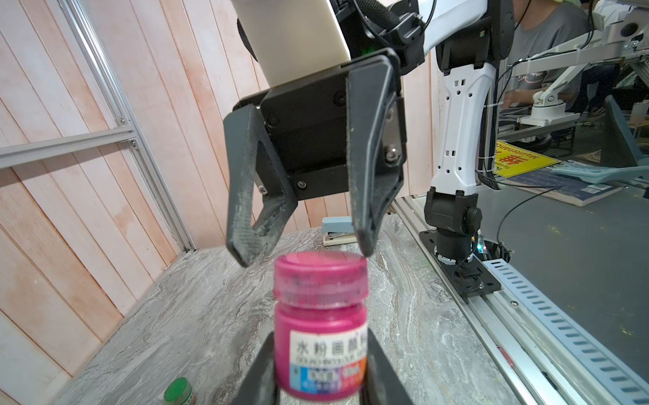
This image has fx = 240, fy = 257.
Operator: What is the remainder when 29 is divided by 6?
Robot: The remainder is 5, because 6 times 4 is 24 and 29 minus 24 is 5.
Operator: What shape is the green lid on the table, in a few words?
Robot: Round and flat
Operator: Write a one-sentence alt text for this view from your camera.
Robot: Two robot arms at a marble-patterned table in front of a wood-panelled wall, with a small paint jar close to the camera.
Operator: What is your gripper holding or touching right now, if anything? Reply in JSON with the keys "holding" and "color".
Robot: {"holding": "small labelled jar", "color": "pink"}
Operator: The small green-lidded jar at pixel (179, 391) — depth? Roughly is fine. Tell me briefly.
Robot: 13 inches or so.
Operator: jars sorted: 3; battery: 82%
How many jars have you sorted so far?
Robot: I have sorted 3 jars so far.
